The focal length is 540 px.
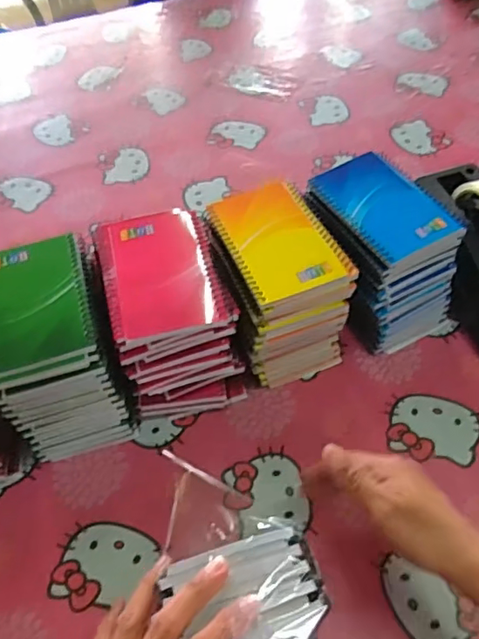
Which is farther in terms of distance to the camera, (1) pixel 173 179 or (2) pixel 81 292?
(1) pixel 173 179

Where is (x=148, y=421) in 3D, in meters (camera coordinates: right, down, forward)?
(-0.089, 0.100, 0.532)

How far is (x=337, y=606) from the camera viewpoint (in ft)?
1.405

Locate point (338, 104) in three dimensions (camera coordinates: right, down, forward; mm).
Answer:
(154, -332, 836)

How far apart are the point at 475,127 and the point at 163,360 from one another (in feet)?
1.985

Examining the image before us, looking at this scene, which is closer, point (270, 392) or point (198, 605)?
point (198, 605)

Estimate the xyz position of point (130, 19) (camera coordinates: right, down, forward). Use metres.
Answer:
(-0.212, -0.582, 1.058)

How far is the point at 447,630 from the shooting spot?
415 millimetres

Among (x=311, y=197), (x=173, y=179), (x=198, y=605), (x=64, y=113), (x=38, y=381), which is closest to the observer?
(x=198, y=605)

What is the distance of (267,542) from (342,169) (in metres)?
0.357

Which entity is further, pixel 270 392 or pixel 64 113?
pixel 64 113

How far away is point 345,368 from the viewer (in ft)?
1.832

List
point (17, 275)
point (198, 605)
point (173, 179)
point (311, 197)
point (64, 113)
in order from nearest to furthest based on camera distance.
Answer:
point (198, 605) → point (17, 275) → point (311, 197) → point (173, 179) → point (64, 113)

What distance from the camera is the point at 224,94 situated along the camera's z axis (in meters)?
0.871

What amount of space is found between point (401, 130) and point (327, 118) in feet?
0.366

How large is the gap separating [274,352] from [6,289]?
0.241 metres

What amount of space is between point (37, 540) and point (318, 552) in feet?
0.791

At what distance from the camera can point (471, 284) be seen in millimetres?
551

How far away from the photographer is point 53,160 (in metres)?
0.786

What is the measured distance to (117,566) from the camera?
17.89 inches

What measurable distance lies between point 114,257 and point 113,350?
0.086m

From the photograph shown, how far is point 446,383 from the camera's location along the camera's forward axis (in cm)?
54.0

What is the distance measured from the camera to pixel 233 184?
0.744m
